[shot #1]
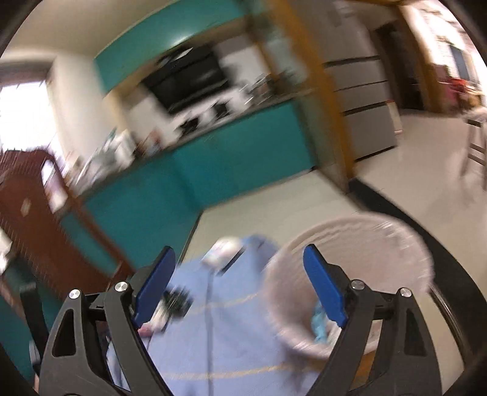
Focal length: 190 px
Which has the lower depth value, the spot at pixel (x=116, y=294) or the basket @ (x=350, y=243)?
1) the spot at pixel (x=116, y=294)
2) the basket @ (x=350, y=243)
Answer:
1
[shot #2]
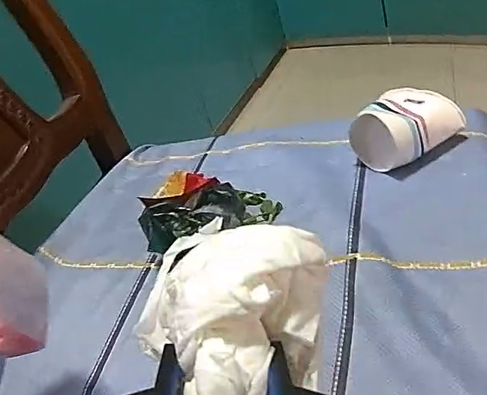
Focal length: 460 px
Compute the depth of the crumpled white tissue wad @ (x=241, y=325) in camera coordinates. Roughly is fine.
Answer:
0.1m
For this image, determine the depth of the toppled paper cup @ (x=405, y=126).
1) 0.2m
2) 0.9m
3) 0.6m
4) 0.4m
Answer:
4
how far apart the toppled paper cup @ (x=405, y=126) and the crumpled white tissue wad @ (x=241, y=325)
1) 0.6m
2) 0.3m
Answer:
2
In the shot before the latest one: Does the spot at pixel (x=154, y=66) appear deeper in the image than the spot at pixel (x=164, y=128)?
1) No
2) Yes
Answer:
1
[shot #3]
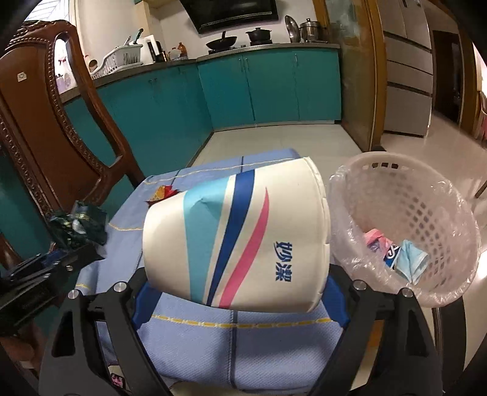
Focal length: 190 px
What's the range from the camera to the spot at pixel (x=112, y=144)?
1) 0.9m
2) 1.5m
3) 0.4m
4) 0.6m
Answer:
3
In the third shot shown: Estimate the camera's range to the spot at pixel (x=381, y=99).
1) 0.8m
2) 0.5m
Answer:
1
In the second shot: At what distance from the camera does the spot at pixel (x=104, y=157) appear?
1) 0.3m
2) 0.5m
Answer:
2
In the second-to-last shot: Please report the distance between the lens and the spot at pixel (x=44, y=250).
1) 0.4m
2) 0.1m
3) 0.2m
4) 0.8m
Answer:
1
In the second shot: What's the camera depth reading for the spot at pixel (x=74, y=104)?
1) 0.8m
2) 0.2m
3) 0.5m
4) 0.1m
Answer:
3
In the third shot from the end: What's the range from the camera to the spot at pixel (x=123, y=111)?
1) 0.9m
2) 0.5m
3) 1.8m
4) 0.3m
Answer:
3
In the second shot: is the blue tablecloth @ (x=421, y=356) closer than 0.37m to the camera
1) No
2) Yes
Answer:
2
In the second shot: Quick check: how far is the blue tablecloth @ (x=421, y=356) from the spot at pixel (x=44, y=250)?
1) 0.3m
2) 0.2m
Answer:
1
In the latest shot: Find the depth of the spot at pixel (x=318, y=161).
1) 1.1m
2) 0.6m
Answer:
1
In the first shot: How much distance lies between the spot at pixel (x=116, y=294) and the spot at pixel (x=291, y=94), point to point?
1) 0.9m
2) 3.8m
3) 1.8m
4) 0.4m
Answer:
3
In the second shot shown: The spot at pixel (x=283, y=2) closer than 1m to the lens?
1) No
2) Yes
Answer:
1
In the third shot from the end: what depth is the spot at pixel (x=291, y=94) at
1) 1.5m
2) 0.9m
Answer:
1
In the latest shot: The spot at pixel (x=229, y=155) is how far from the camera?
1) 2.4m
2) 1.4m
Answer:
2
